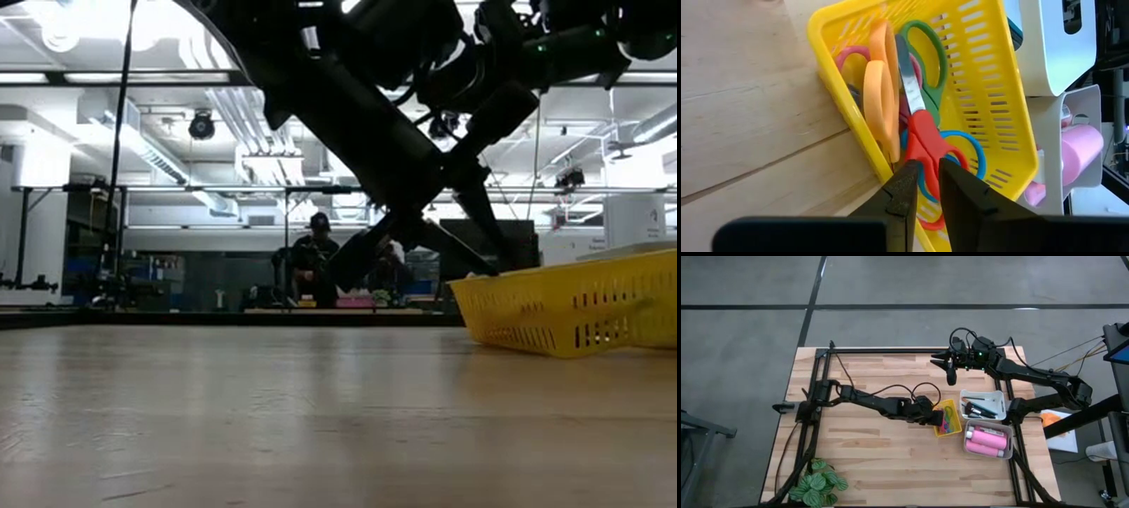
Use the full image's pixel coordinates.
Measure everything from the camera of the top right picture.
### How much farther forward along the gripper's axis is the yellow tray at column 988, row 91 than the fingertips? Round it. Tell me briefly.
Something like 3 inches.

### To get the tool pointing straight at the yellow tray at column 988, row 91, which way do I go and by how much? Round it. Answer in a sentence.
Jog 2 inches to the right and 1 inch up.

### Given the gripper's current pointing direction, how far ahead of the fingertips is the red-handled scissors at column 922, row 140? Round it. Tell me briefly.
1 inch in the pointing direction.

